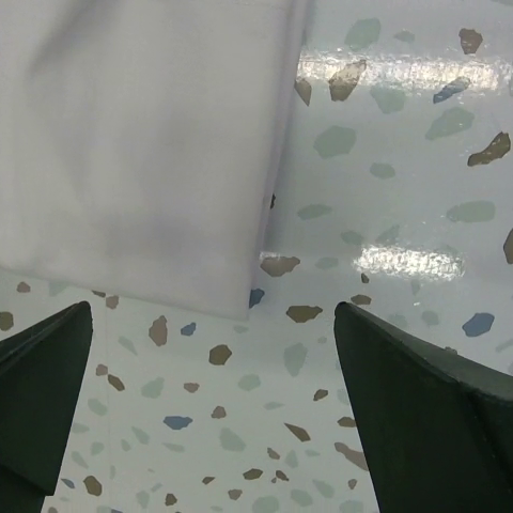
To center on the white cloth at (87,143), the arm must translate left.
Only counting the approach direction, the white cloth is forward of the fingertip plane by 108mm.
